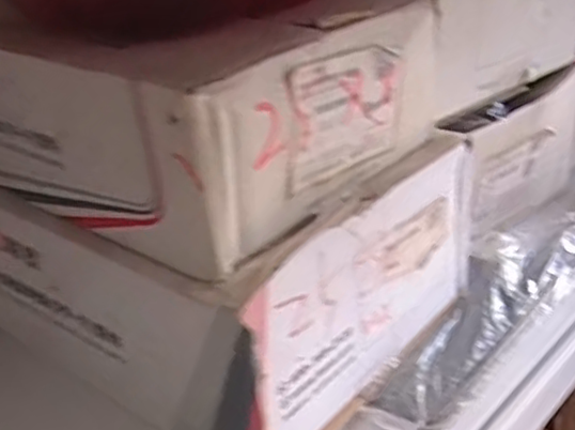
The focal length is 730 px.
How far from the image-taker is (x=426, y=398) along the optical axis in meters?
0.443

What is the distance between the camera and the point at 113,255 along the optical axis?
392 millimetres

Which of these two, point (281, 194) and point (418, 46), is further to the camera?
point (418, 46)

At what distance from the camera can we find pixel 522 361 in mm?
467

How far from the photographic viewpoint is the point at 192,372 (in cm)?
38.6

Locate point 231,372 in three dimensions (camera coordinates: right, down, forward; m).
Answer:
(-0.027, 0.076, 0.352)

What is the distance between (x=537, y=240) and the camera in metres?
0.566

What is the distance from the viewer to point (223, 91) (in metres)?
0.315

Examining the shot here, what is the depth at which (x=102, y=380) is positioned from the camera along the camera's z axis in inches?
18.41

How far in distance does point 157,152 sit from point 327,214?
3.98 inches

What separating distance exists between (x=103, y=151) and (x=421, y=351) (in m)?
0.248

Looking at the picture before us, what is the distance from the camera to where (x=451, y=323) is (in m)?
0.492

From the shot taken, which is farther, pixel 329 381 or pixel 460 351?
pixel 460 351

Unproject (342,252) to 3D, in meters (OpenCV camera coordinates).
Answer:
(0.031, 0.021, 0.401)

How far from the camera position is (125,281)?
1.285 ft

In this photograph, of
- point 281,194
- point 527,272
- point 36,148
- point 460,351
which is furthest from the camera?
point 527,272

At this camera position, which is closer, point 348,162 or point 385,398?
point 348,162

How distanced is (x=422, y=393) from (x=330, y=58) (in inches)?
8.50

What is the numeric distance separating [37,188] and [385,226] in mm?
203

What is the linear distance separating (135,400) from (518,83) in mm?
372

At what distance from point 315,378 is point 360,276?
2.50 inches

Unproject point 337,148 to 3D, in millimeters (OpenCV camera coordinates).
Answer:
(27, -36, 390)

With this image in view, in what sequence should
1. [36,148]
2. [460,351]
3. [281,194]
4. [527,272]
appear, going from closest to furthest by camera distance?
[281,194], [36,148], [460,351], [527,272]
